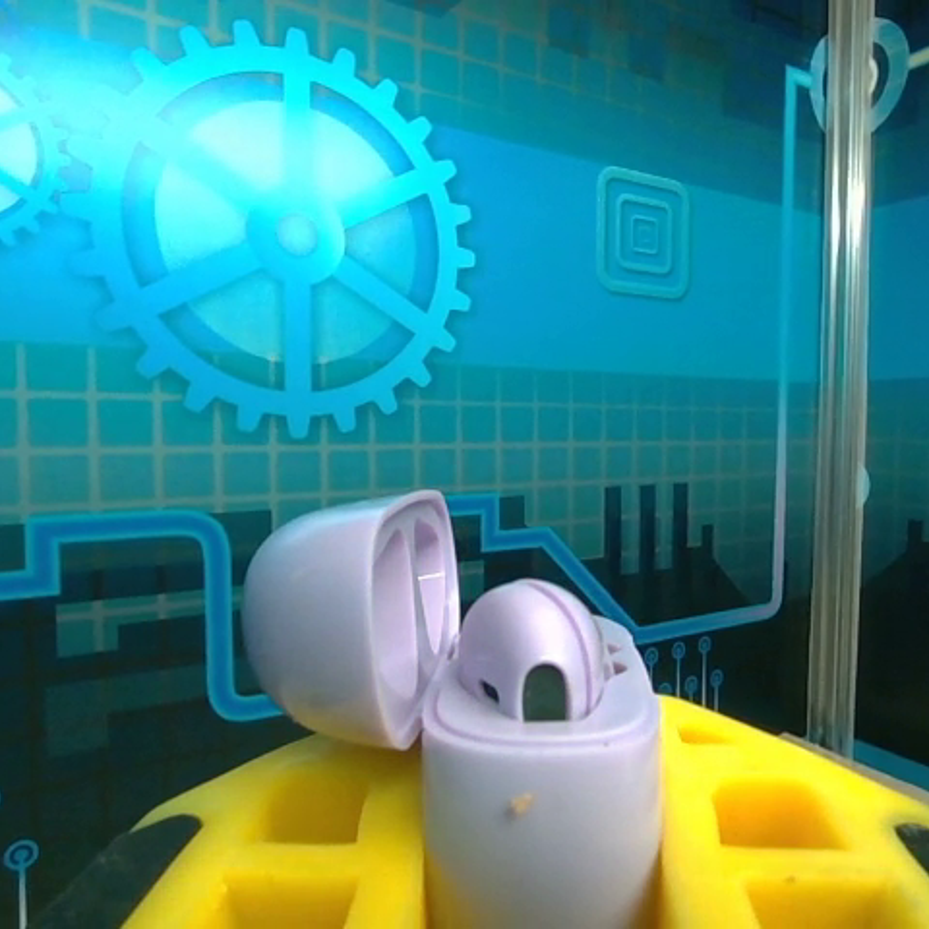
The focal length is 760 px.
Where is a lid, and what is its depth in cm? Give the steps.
Pixel: (347, 618)
Edge pixels: (351, 506), (351, 740)
Size in pixels = 740 − 506 = 234 px
Actual size ≈ 2.0 cm
Distance = focal length × actual size / size in pixels = 760 × 2.0 / 234 = 6.5 cm
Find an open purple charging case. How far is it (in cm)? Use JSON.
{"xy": [544, 784], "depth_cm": 5.5}
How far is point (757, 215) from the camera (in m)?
0.802
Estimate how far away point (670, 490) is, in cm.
75.1
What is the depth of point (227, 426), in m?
0.523
